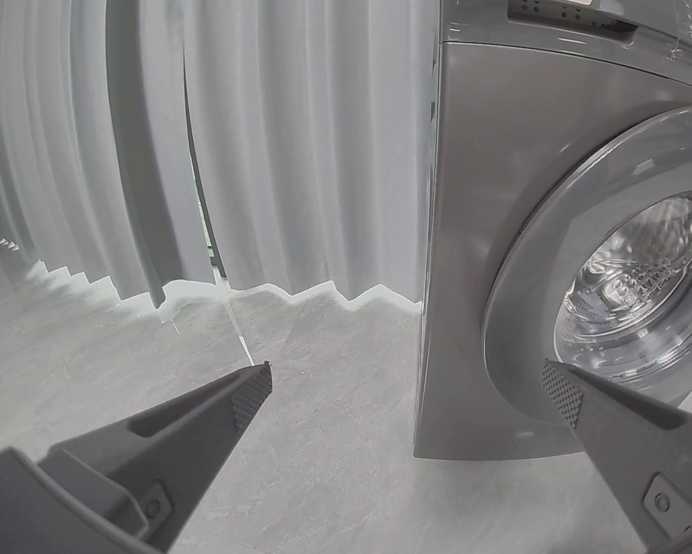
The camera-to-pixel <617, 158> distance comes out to 6.4 inches.
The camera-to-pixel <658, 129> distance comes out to 5.4 inches.
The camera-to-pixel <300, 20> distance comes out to 23.3 inches.
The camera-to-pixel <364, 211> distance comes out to 33.9 inches.
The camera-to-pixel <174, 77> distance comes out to 27.7 inches.
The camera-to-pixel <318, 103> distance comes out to 27.7 inches.
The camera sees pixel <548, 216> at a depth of 7.9 inches.
